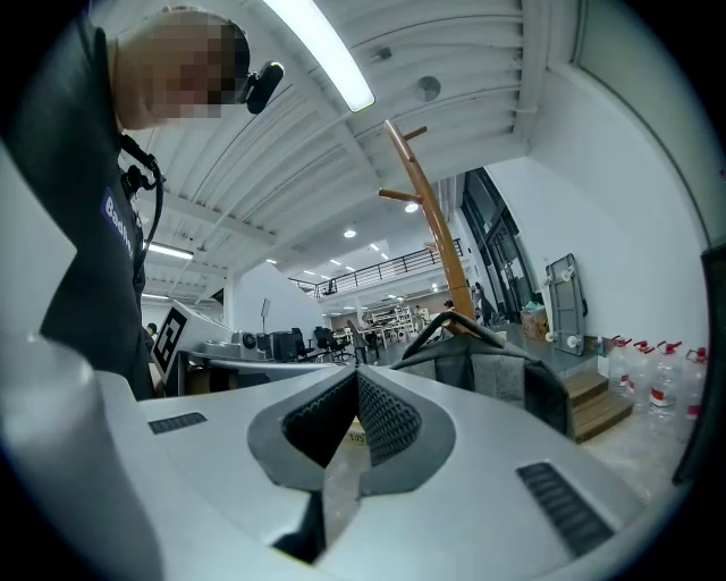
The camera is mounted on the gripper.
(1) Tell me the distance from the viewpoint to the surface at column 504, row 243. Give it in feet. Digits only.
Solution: 10.3
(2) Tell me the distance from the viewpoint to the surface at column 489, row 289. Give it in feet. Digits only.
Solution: 13.7
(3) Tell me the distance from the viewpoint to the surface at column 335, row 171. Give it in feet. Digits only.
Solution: 5.5
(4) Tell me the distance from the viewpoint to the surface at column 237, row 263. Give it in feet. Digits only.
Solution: 9.8
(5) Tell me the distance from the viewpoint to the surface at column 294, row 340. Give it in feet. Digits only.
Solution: 14.4
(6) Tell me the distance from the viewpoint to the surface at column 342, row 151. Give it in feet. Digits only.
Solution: 4.7
